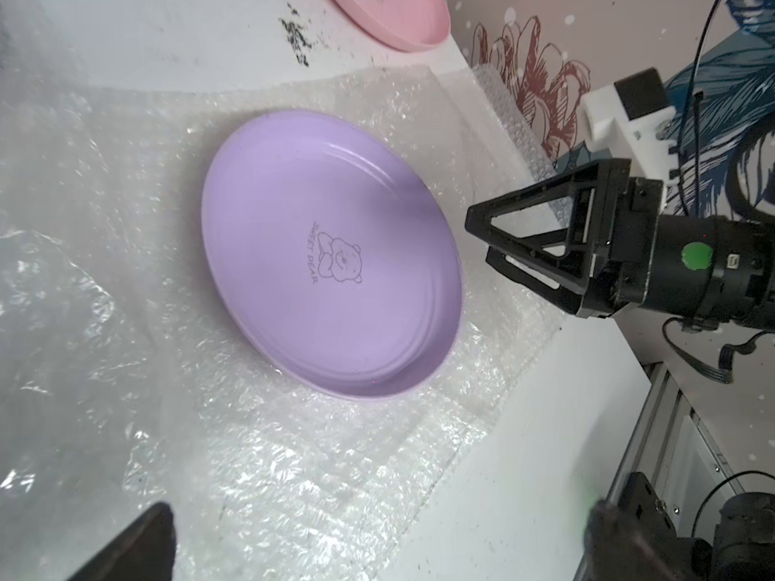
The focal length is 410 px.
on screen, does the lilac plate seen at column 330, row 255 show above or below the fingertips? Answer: above
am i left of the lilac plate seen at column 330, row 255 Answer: no
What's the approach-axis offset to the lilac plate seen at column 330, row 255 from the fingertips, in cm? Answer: 21.3
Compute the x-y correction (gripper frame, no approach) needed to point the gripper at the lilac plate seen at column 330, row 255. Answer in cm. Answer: left: 3.4 / down: 2.9
